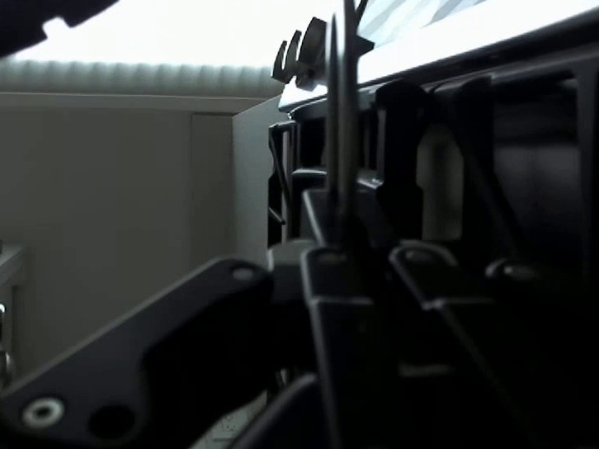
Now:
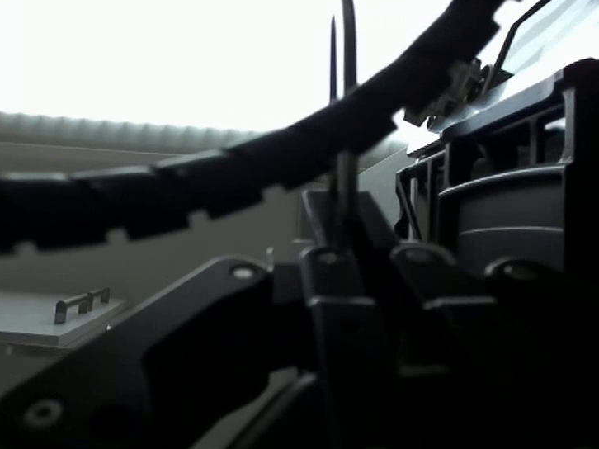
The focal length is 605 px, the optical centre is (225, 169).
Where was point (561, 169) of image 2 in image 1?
[373, 189]
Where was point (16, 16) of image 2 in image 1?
out of view
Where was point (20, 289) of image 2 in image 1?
out of view
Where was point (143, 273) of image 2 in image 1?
[39, 218]
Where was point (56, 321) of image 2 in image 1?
out of view
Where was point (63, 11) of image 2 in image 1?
out of view
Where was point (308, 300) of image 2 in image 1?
on the gripper
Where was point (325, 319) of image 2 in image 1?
on the gripper
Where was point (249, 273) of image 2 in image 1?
on the gripper
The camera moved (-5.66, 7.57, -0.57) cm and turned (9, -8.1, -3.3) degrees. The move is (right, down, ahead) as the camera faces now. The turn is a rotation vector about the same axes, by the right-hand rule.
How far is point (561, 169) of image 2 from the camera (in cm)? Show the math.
Match in image 1: (373, 189)
Lens distortion: small
With the camera's turn undone = (373, 189) rotated by (-9, 8.1, 3.3) degrees = (467, 301)
Disparity in y = 301 - 169 = 132 px
Pixels from centre = 301 - 169 = 132 px
Depth = (focal length · move down - pixels from centre · move ahead) / disparity = (605 · 7.57 - 132 · (-0.57)) / 132 = (4579.85 - (-75.24)) / 132 = 4655.09 / 132 = 35.3 cm
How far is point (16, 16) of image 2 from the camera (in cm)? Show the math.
Match in image 1: out of view, so can't triangulate
Depth by eye ≈ 170.7 cm
